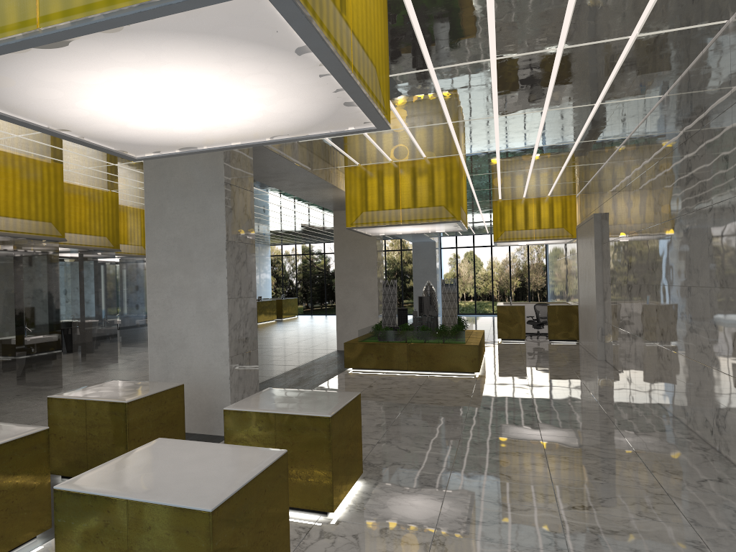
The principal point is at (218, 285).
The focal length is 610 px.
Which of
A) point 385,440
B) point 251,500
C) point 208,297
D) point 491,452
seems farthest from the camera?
point 208,297

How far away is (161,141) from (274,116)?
4.78 ft

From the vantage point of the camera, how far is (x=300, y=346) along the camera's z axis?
2554 cm

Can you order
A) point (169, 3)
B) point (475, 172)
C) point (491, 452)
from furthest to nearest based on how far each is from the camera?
point (475, 172) → point (491, 452) → point (169, 3)

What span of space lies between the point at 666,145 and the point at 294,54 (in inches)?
416

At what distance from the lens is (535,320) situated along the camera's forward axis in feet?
88.5

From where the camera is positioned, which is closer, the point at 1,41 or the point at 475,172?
the point at 1,41

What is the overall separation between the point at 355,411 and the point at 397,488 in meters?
1.08

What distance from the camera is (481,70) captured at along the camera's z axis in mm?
9723

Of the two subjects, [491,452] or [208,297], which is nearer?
[491,452]

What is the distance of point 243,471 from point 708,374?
28.1 feet

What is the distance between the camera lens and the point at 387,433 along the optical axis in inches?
414

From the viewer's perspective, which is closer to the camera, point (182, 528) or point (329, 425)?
point (182, 528)

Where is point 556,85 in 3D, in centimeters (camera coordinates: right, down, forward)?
(581, -344, 1054)

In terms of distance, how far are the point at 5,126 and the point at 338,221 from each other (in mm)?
14354

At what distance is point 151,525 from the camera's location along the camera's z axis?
4.12m

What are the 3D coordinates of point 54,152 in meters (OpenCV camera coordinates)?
(-3.93, -3.21, 14.75)

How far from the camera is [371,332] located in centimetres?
1796

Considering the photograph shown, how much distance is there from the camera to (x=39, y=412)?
12.9m

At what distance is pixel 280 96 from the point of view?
5102 mm

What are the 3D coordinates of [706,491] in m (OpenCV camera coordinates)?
(5.78, 2.46, 7.29)

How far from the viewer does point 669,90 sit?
36.1 ft

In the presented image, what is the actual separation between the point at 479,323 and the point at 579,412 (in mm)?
26428
